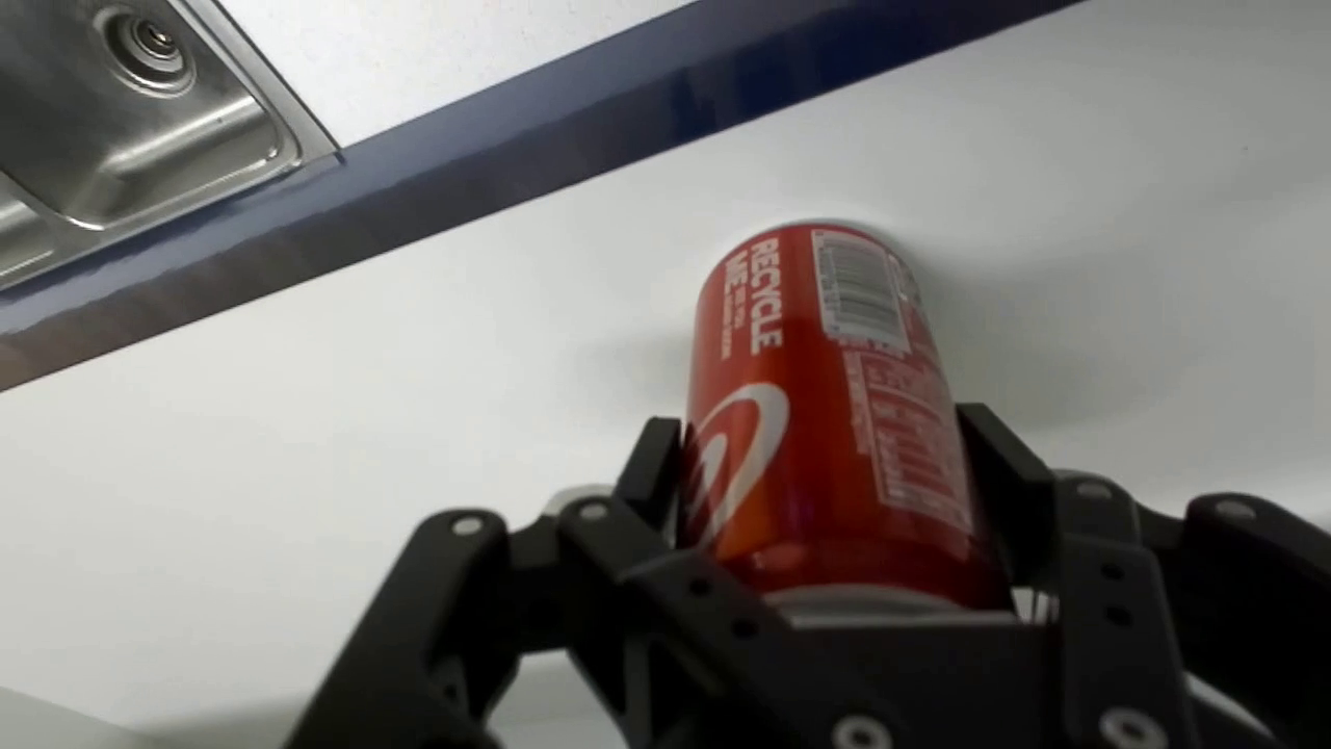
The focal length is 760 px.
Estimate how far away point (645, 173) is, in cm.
16.9
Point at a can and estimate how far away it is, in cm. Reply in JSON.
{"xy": [827, 416], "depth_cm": 13.3}
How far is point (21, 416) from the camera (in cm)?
23.1
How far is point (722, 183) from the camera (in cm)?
17.0
